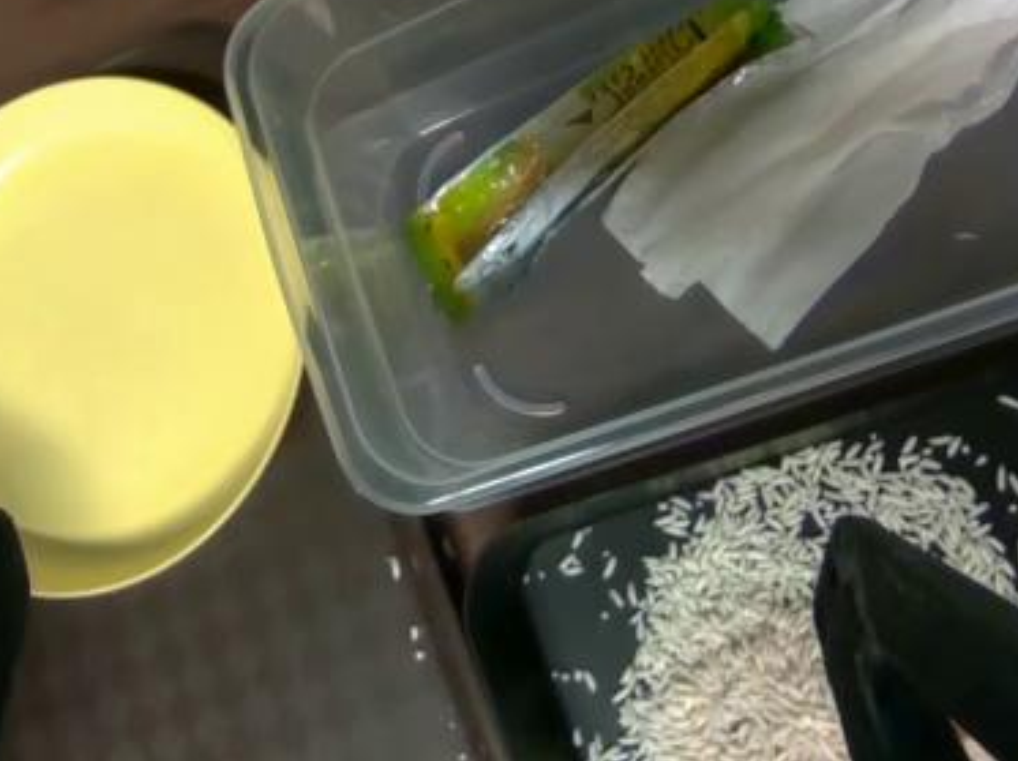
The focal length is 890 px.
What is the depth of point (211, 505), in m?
0.30
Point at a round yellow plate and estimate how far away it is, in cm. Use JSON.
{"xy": [80, 364], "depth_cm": 33.1}
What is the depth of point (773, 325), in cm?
25.6
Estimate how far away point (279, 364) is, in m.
0.30
